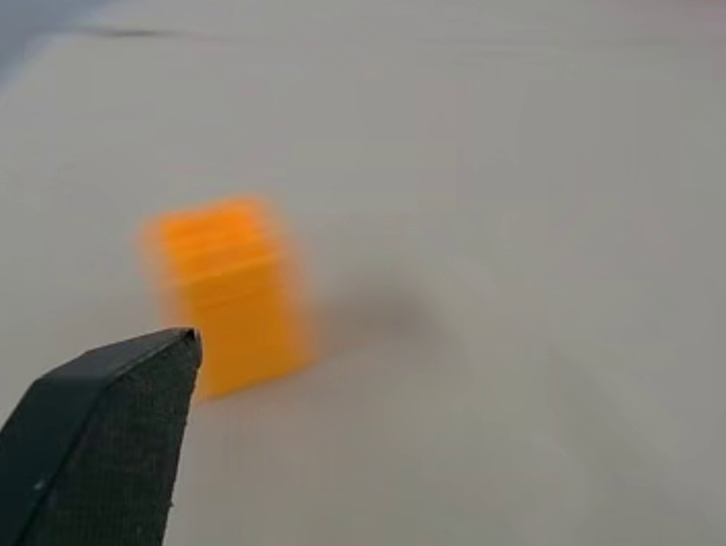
What is the depth value of the orange cube located at <230, 295>? I need it in cm. Return JSON. Answer: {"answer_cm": 19.0}
Which is closer to where the photo was taken from, the spot at pixel <295, 342> or the spot at pixel <148, 514>? Return JSON. Answer: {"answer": "spot at pixel <148, 514>"}
How far is the spot at pixel <111, 446> from where the picture was taken? I need it in cm. Return JSON. Answer: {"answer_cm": 7.4}
The spot at pixel <307, 342> and the spot at pixel <138, 471>: which of them is farther from the lens? Return JSON. Answer: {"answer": "spot at pixel <307, 342>"}
